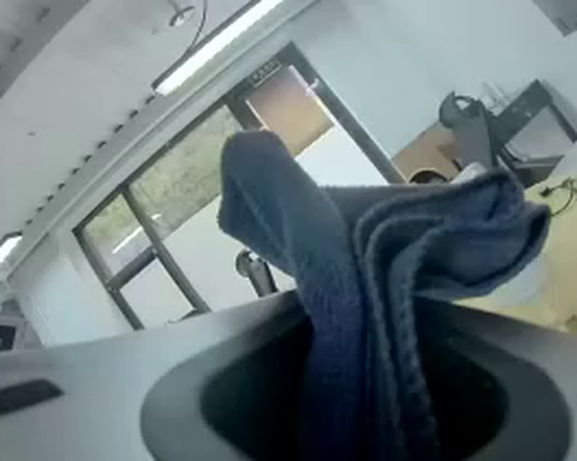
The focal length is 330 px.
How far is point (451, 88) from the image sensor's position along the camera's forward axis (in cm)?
229.9

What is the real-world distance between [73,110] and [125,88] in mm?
492

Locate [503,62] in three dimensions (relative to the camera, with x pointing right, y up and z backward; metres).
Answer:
(1.248, 0.925, -1.460)

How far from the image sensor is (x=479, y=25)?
1.384 metres

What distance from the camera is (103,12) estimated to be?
1.765m

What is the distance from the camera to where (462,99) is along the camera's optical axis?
4.626ft

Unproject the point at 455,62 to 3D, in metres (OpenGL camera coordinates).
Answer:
(1.211, 1.188, -1.958)

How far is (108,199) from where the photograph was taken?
12.676 ft

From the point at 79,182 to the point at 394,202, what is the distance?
4.104 m

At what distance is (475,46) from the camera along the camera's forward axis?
1.600 metres

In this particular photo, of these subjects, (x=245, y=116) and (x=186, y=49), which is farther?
(x=245, y=116)

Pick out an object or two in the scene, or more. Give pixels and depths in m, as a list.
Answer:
- cloth (372, 274): 0.086 m

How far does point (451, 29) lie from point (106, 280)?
4.485 meters

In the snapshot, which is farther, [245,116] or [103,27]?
[245,116]

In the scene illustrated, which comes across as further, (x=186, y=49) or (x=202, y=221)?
(x=202, y=221)

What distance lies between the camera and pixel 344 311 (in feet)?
0.270

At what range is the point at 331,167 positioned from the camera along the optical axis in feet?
10.639

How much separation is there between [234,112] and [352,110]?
126.3 cm
